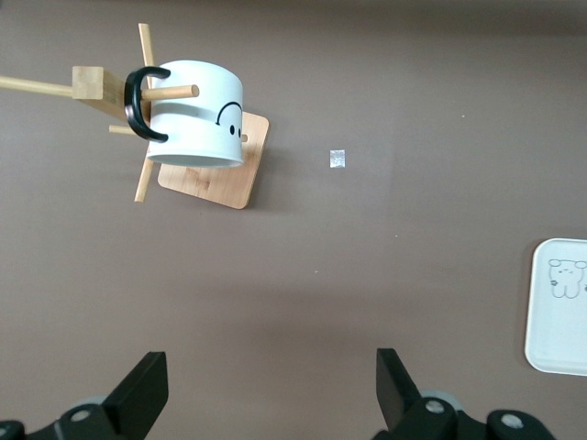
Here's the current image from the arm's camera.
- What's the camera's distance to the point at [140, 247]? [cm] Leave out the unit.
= 62.4
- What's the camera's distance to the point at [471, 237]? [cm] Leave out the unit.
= 58.3
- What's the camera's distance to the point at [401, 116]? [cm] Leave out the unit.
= 58.5
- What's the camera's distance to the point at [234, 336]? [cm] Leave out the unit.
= 61.7
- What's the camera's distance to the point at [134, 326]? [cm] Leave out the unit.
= 63.0
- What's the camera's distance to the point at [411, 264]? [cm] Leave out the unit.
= 59.1
